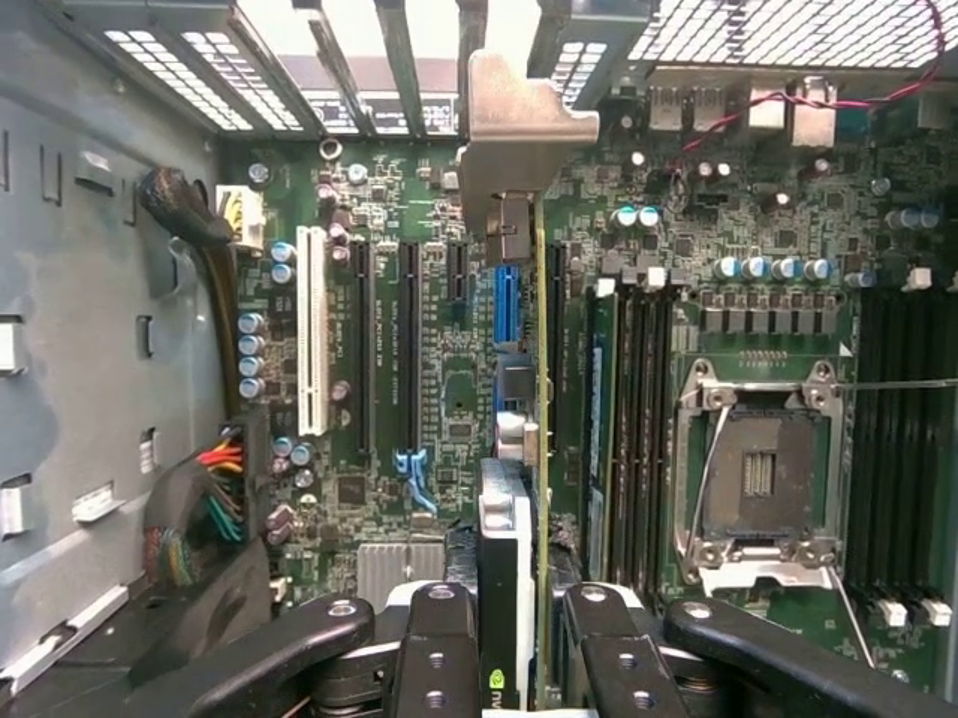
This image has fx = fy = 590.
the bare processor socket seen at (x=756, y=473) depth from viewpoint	262mm
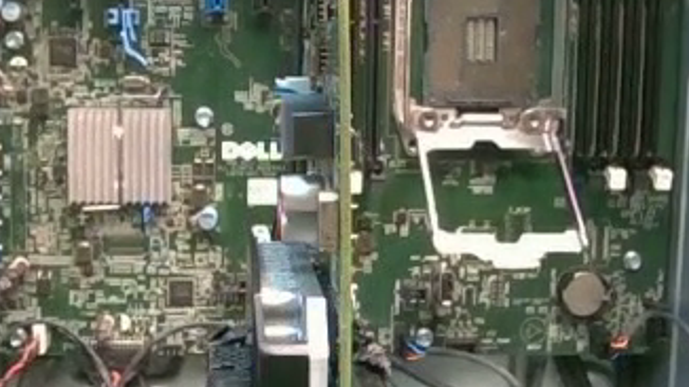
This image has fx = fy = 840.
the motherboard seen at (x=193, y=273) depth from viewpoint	369mm
